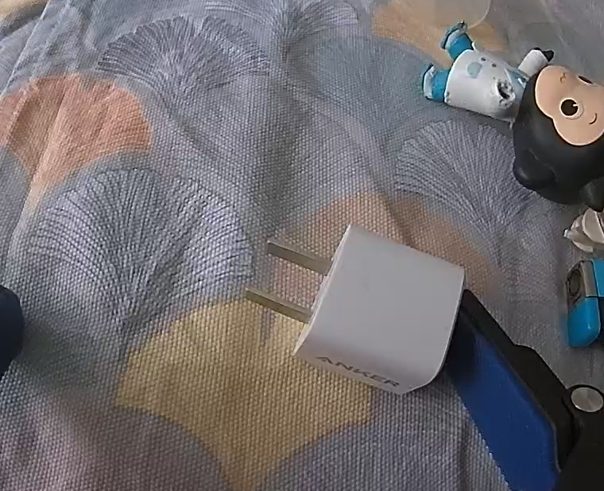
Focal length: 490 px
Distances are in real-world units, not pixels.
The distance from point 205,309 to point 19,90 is 9.3 centimeters.
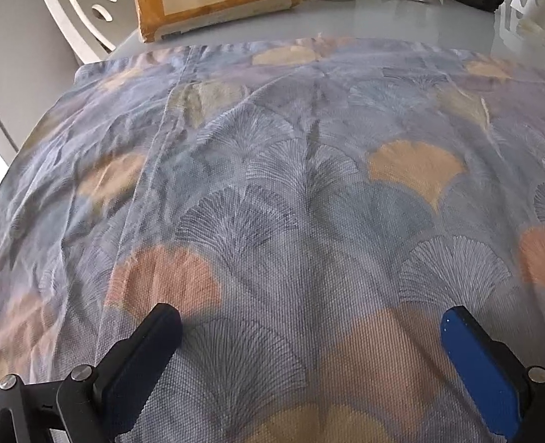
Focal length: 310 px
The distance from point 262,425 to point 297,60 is 24.3 centimeters.
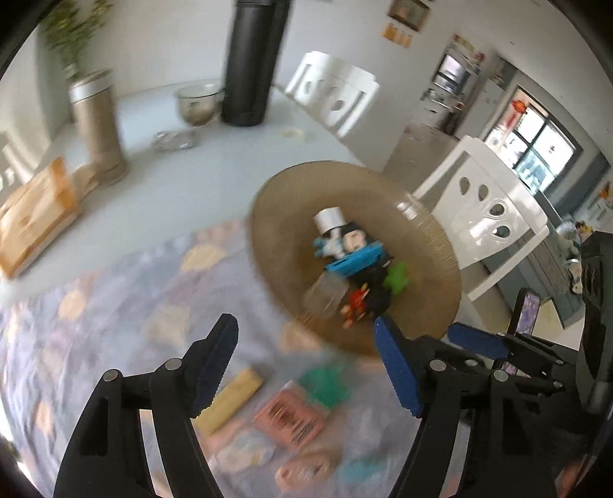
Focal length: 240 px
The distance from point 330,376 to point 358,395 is 4.5 centimeters.
